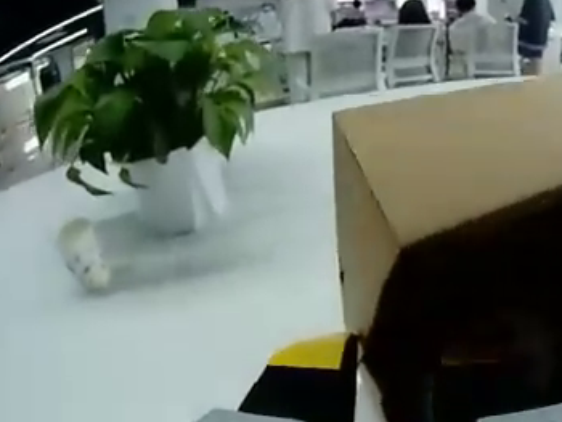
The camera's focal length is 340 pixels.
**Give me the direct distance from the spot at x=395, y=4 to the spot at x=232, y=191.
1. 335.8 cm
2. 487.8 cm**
1. 335.8 cm

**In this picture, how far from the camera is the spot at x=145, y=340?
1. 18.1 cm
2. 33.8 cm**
2. 33.8 cm

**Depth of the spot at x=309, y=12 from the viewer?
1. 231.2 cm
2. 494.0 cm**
1. 231.2 cm

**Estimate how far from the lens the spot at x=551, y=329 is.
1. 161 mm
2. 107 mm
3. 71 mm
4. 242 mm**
1. 161 mm

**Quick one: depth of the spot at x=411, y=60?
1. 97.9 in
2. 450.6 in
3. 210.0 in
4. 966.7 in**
1. 97.9 in

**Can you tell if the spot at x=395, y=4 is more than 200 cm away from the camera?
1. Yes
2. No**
1. Yes

